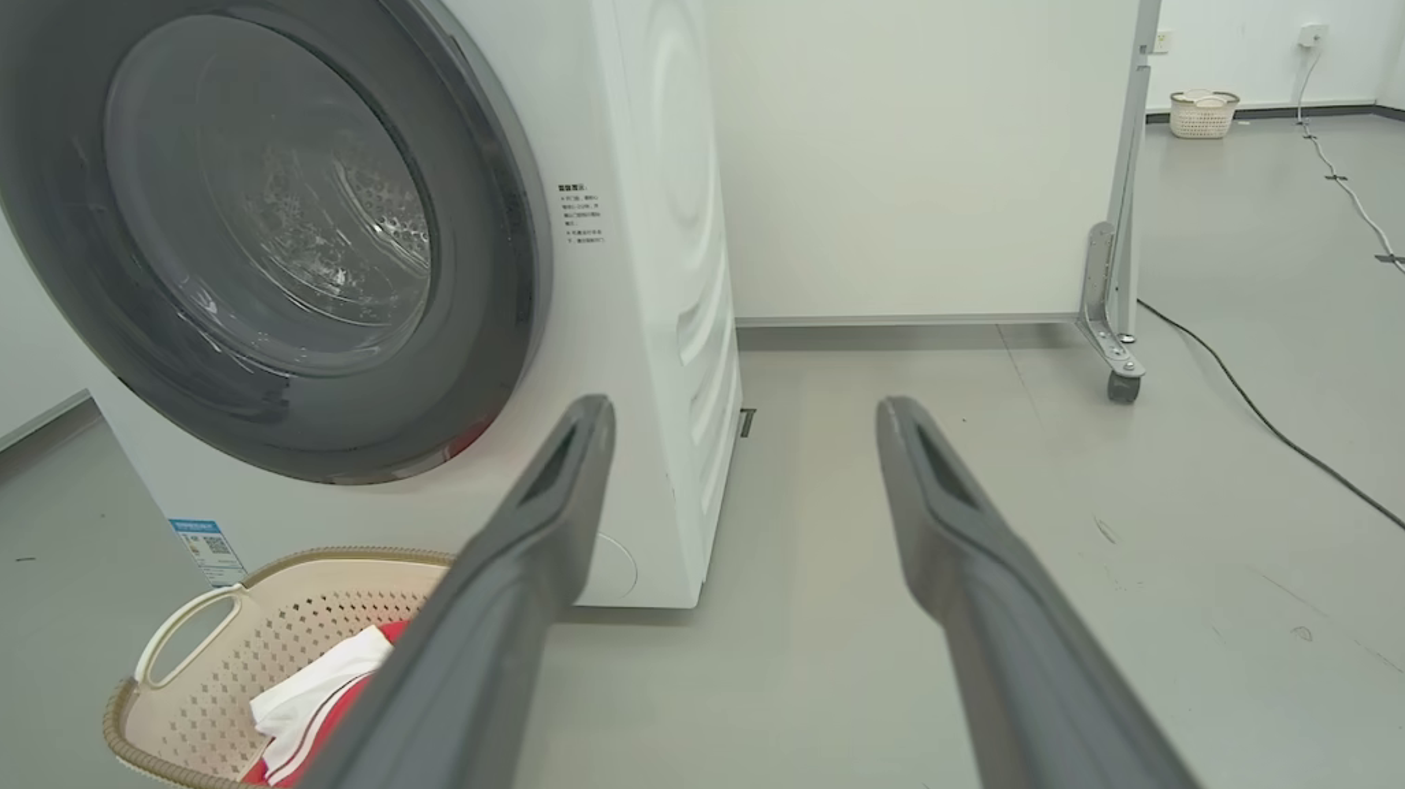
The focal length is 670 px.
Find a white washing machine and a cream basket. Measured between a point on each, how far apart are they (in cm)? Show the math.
White washing machine: at (653, 219), depth ≈ 57.7 cm
Cream basket: at (186, 696), depth ≈ 57.4 cm
Gap in the image plane ≈ 58.9 cm
Depth gap = 57.7 - 57.4 = 0.3 cm
Total distance = √(gap in the image plane² + depth gap²) = √(58.9² + 0.3²) = 58.9 cm
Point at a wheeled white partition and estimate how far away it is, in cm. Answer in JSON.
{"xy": [1118, 315], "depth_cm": 110.1}
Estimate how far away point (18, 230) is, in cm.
54.2
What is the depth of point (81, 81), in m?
0.492
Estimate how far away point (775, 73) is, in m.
1.019
